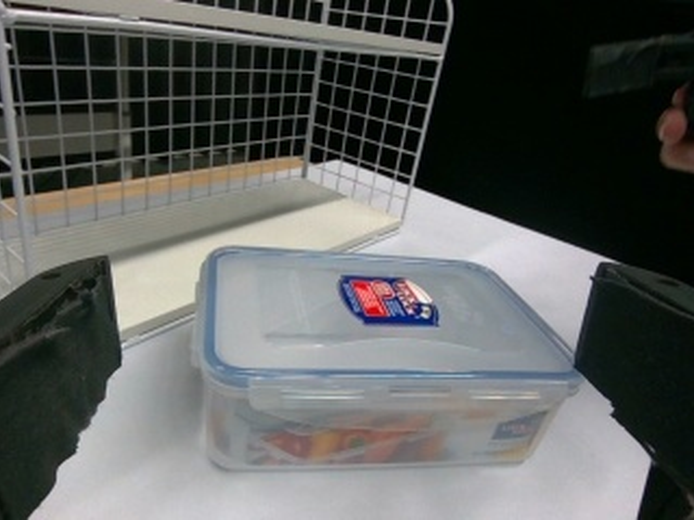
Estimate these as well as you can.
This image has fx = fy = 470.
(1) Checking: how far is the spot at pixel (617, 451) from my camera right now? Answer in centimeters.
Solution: 29.4 centimeters
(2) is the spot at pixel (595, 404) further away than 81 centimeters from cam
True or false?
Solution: False
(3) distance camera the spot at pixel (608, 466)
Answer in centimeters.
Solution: 28.2 centimeters
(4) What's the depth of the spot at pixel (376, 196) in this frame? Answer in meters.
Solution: 0.639 meters
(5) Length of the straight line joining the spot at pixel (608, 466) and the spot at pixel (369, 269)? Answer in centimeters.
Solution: 17.7 centimeters
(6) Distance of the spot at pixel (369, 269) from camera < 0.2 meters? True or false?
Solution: False
